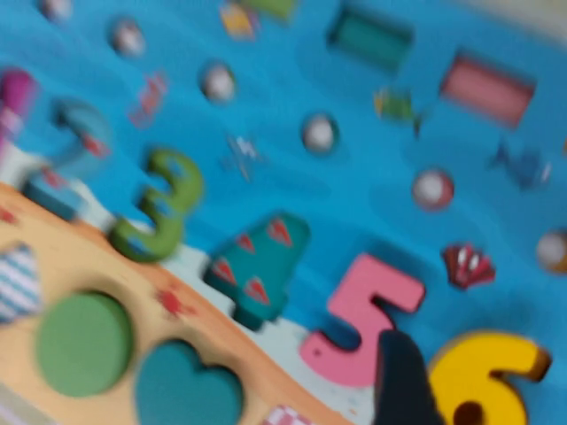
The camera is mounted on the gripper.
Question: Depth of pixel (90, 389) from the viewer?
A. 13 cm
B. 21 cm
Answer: B.

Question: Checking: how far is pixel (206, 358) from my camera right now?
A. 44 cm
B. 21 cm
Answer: B.

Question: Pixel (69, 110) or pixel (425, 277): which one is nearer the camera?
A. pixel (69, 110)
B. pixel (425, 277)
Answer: B.

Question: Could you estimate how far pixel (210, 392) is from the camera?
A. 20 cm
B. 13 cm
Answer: A.

